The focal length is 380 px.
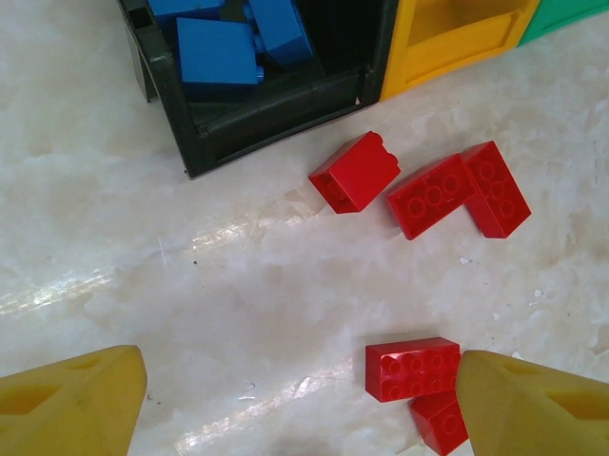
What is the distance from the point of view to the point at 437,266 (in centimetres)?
27.4

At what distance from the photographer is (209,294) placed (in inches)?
8.69

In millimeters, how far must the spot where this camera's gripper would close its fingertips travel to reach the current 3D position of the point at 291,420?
168

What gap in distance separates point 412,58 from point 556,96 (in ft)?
0.60

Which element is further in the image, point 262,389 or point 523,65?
point 523,65

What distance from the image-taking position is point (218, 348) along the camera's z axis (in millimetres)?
222

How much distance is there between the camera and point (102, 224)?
7.95 inches

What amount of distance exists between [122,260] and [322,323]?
12.7 cm

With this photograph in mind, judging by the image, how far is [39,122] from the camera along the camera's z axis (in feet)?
0.63

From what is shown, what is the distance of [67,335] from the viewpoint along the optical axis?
19.6 cm

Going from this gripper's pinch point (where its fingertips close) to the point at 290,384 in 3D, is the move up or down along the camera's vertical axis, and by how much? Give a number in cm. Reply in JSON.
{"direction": "down", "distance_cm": 6.3}

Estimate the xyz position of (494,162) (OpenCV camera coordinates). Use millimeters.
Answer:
(140, -49, 265)

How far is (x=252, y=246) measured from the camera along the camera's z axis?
0.752 ft

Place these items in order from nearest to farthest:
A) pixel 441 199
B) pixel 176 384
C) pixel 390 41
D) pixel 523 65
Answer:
1. pixel 390 41
2. pixel 176 384
3. pixel 441 199
4. pixel 523 65

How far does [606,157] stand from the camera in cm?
33.5

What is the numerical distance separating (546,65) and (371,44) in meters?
0.21

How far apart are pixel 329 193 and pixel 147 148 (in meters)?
0.11

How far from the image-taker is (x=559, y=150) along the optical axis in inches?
12.43

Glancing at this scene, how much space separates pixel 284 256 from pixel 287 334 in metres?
0.05

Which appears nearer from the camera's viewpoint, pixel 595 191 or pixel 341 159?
pixel 341 159

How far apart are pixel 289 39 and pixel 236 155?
0.06 m

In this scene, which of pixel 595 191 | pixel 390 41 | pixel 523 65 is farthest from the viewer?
pixel 595 191

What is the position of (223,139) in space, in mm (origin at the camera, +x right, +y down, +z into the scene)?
(-37, -45, 183)

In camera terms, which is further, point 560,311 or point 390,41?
point 560,311

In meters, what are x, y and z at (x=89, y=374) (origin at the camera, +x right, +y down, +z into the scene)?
(-0.042, 0.029, 0.074)

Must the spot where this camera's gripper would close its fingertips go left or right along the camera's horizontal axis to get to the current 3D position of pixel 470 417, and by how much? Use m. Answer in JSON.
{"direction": "right", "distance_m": 0.040}

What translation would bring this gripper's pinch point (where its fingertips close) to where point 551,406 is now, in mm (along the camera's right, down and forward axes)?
(43, -4, -29)
